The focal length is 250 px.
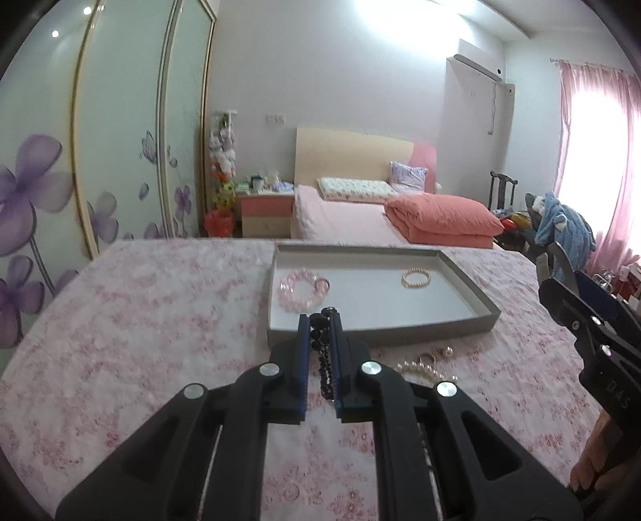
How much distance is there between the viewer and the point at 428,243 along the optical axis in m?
1.340

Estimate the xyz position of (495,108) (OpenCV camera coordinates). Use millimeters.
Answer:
(2258, -1965, 2079)

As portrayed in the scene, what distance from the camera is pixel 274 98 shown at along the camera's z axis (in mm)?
1878

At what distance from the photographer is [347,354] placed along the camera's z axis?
0.090m

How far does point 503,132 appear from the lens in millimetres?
2220

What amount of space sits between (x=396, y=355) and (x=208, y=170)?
2294mm

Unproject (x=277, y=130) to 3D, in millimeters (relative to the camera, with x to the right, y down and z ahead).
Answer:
(-395, -1213, 2028)

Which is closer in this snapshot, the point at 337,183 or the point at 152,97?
the point at 152,97

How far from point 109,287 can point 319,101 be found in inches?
89.51

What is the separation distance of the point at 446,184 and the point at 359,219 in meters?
1.623

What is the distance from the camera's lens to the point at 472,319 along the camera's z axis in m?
0.274

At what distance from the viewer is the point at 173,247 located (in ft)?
1.486

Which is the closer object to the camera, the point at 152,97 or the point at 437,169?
the point at 152,97

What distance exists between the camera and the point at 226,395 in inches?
2.74

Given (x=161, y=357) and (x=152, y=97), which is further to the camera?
(x=152, y=97)

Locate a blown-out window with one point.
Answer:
(593, 168)

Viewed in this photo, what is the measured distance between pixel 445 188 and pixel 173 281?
290.1 cm

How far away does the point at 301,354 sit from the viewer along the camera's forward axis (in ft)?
0.290
